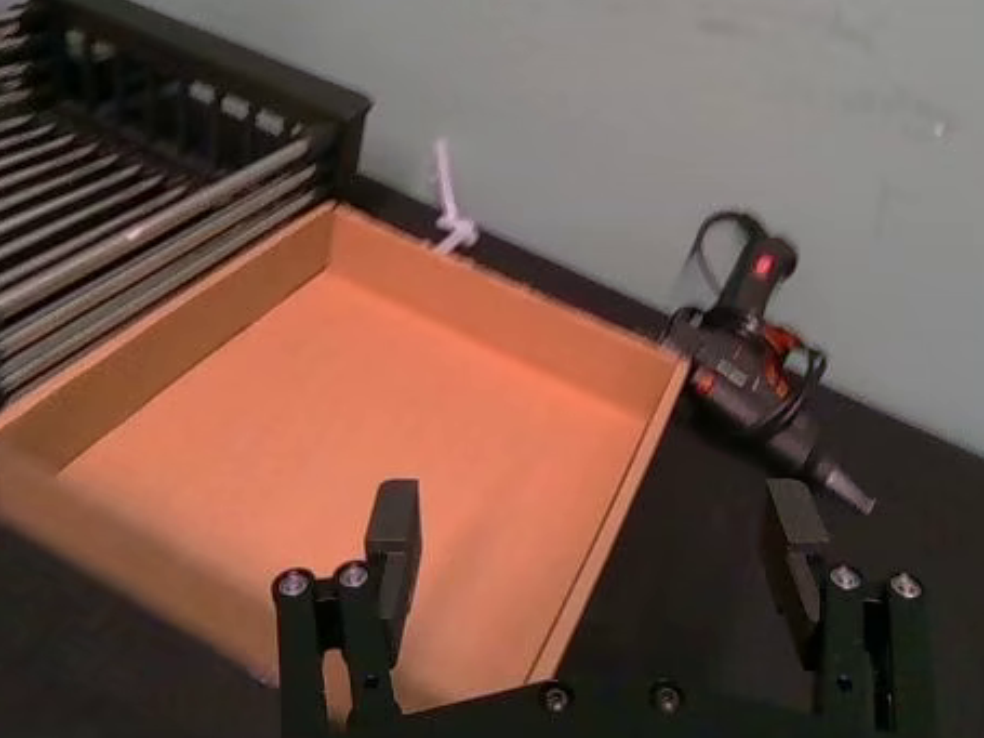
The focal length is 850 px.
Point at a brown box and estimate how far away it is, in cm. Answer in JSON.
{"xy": [208, 453], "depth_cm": 33.3}
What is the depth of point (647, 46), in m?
0.45
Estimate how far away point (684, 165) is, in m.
0.47
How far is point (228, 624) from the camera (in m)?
0.26
